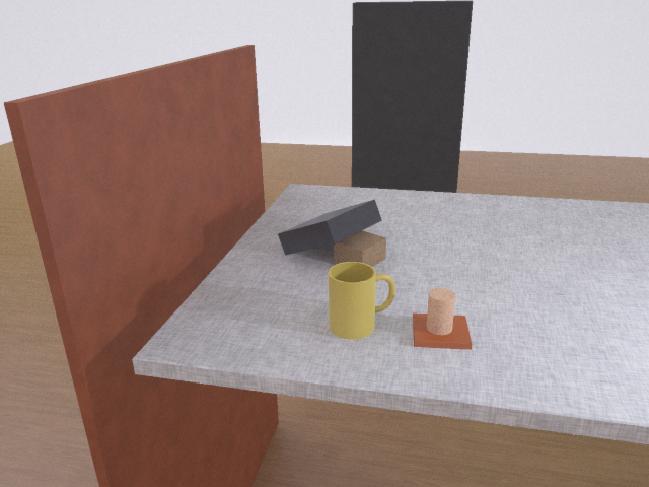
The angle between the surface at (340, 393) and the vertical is 0°.
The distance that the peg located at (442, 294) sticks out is 0.058 m.
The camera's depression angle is 24°.
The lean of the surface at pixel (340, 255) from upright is 0°.
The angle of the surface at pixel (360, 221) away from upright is 25°.
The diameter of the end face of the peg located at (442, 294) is 0.039 m.
